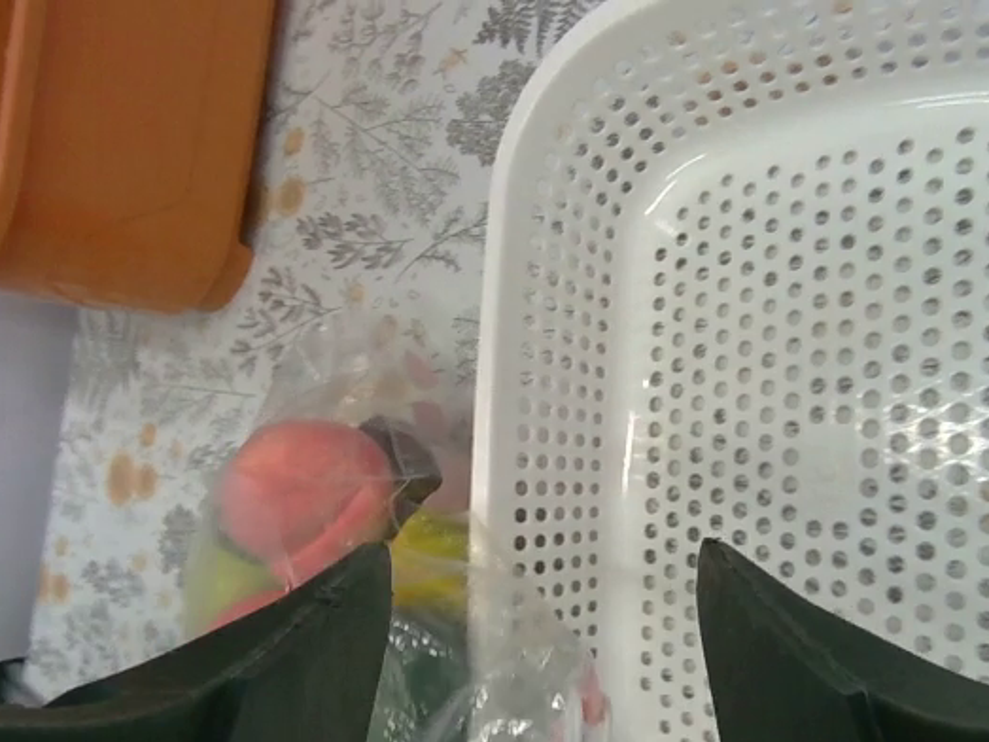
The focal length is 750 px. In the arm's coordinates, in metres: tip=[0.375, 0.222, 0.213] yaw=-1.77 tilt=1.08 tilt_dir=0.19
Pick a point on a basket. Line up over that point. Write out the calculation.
Basket: pixel (817, 301)
Where the gripper would land: (817, 543)
Offset right in the image ≈ 0.003 m
Offset up in the image ≈ 0.102 m
Image right, in the arm's axes = (cos(yaw), sin(yaw)) = (cos(-1.77), sin(-1.77)) = (-0.198, -0.980)
Image up, in the arm's axes = (-sin(yaw), cos(yaw)) = (0.980, -0.198)
Move = offset right × image right + offset up × image up = 0.003 × (-0.198, -0.980) + 0.102 × (0.980, -0.198) = (0.099, -0.023) m
Goal = tip + move = (0.375, 0.222) + (0.099, -0.023) = (0.474, 0.199) m
Length of the move = √(0.099² + (-0.023)²) = 0.102 m
Lined up before moving (within 0.02 m)? 0.102 ≥ 0.02, so no
